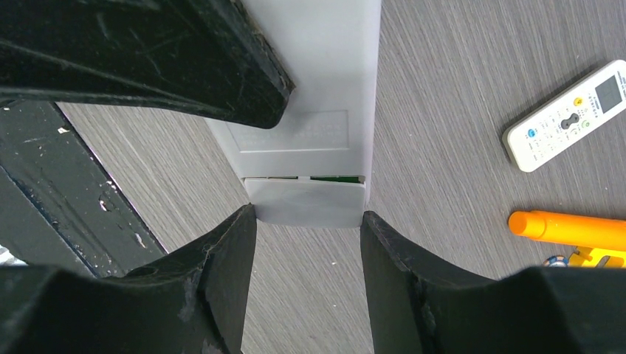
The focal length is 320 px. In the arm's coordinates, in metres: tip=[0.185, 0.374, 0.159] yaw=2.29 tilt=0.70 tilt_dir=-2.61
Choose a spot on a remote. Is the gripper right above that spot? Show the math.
Remote: at (592, 101)
Going straight down, the gripper lands at: (308, 214)
Error right in the image ~ 0.288 m
Error up in the image ~ 0.060 m
Image right, in the arm's axes = (cos(yaw), sin(yaw)) = (cos(2.29), sin(2.29)) = (-0.659, 0.752)
Image up, in the arm's axes = (-sin(yaw), cos(yaw)) = (-0.752, -0.659)
Move = error right * image right + error up * image up = 0.288 * (-0.659, 0.752) + 0.060 * (-0.752, -0.659) = (-0.235, 0.177) m
Goal = tip + move = (0.185, 0.374) + (-0.235, 0.177) = (-0.050, 0.551) m
Distance to move = sqrt((-0.235)**2 + 0.177**2) = 0.294 m
Lined up (within 0.02 m)? 0.294 >= 0.02, so no
